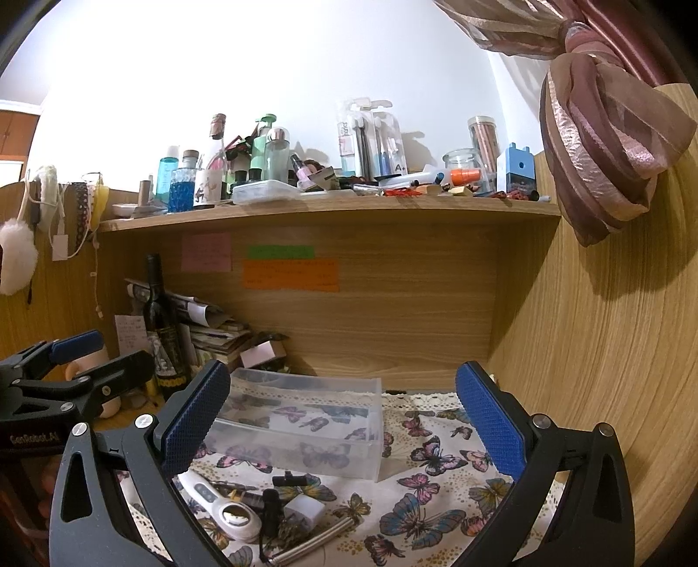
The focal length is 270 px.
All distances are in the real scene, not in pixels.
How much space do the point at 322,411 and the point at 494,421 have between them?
426mm

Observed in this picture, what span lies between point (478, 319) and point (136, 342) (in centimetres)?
71.7

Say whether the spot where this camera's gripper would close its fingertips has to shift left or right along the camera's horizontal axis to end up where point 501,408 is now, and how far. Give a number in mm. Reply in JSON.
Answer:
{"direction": "right", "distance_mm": 51}

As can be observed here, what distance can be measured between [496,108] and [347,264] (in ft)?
1.620

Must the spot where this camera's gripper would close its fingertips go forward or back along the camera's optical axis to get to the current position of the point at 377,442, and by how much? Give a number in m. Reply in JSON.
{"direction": "forward", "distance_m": 0.144}

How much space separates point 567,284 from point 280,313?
514mm

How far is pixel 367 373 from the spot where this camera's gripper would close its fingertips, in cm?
44.3

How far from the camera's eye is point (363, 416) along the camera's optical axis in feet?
1.425

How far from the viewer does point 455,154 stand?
0.356 meters

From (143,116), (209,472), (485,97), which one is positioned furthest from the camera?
(143,116)

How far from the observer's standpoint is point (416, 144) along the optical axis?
0.475 meters

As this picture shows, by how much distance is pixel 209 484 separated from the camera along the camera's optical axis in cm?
23.7

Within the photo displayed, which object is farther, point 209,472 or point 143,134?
point 143,134

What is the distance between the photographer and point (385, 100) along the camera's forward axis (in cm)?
42.2

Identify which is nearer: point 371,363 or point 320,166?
point 320,166

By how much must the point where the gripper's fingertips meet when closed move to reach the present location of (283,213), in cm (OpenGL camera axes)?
(-7.0, 12.5, -17.1)

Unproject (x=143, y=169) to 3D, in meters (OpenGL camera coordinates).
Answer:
(-0.575, 0.347, -0.565)

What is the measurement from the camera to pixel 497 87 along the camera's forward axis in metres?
0.406

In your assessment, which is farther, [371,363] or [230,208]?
[371,363]

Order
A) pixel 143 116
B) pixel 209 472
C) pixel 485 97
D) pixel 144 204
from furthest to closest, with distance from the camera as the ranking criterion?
pixel 143 116, pixel 485 97, pixel 144 204, pixel 209 472

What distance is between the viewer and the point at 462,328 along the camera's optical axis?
0.501 metres

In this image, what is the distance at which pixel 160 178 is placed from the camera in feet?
1.387

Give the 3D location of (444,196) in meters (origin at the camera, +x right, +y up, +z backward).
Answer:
(0.112, 0.102, -0.269)

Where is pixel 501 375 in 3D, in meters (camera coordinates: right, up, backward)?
(0.291, -0.157, -0.411)

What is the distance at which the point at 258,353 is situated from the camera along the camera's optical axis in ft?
1.624

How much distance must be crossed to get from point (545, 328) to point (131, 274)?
2.562 ft

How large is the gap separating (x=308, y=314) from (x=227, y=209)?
0.293 m
